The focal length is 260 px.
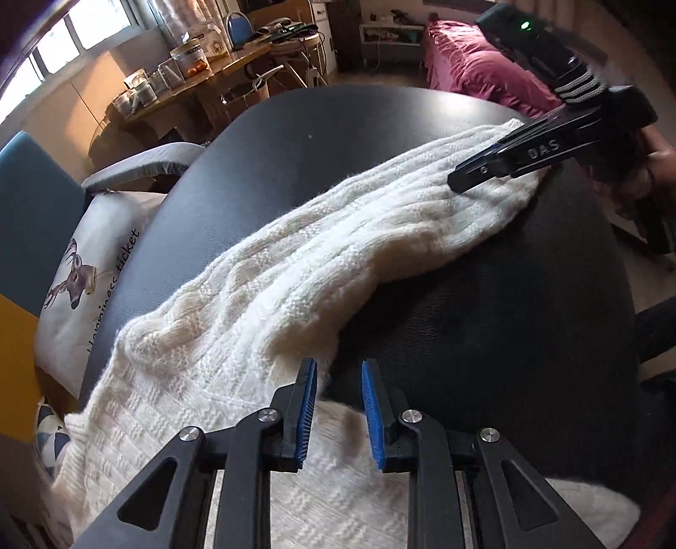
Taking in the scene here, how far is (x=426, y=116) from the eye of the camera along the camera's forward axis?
0.873 ft

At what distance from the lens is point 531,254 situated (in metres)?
0.17

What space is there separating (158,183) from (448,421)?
1.29m

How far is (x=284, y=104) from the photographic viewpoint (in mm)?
332

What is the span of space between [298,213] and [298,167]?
0.269ft

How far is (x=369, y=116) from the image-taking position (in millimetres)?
277

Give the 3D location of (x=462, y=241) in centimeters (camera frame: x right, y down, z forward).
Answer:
(9.3, -4.1, 17.4)

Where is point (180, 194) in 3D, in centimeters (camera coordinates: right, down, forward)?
(-19.7, -12.9, 26.8)

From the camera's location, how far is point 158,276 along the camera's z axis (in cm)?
21.6

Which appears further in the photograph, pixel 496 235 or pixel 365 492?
pixel 496 235

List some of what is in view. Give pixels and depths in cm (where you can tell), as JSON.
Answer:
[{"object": "black leather table", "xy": [338, 127], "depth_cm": 27.2}, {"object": "cluttered wooden table", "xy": [190, 85]}, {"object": "deer-print cushion", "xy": [80, 270]}, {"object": "cream cable-knit sweater", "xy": [270, 270]}]

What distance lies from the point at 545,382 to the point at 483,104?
1.331 ft

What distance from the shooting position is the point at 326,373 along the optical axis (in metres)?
0.16

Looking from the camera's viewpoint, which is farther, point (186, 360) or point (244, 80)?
point (244, 80)

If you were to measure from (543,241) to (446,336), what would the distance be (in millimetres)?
134

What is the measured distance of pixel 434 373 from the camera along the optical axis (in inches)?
5.79

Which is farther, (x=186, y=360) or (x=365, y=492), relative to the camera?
(x=186, y=360)

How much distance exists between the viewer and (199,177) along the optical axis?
0.902 ft
